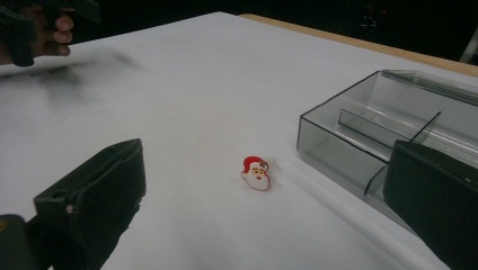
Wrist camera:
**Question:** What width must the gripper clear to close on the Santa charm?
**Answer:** 2.0 cm.

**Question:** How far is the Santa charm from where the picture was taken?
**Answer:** 18.3 cm.

